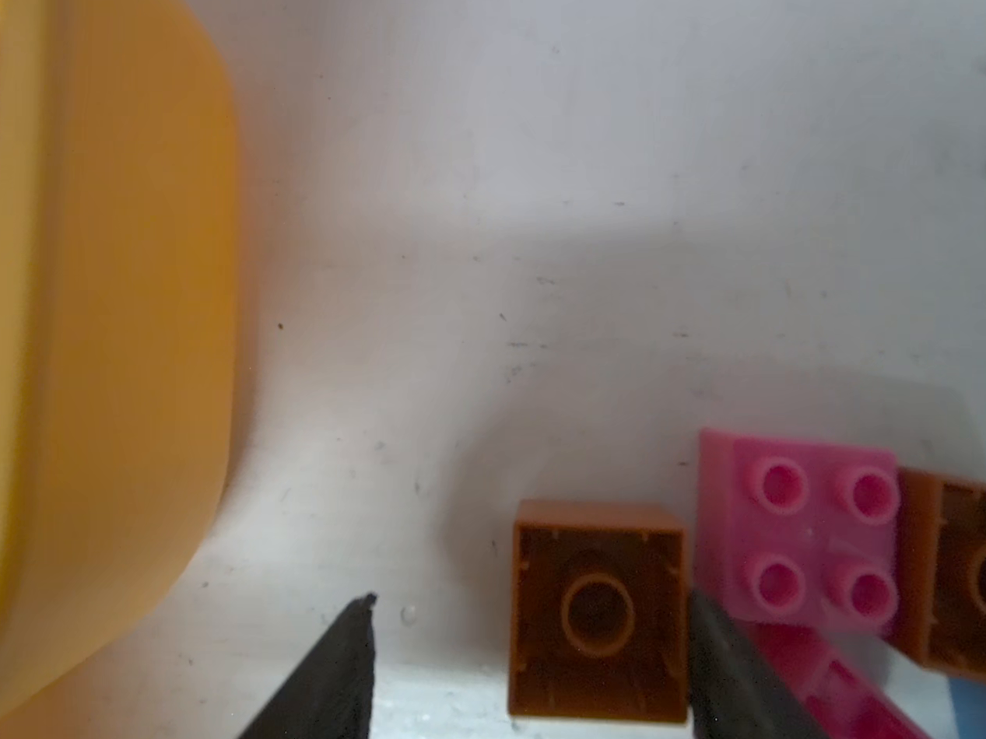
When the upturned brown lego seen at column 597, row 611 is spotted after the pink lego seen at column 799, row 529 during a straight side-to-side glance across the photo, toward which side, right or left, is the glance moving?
Left
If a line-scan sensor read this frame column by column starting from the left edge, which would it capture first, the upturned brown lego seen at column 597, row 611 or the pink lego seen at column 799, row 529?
The upturned brown lego
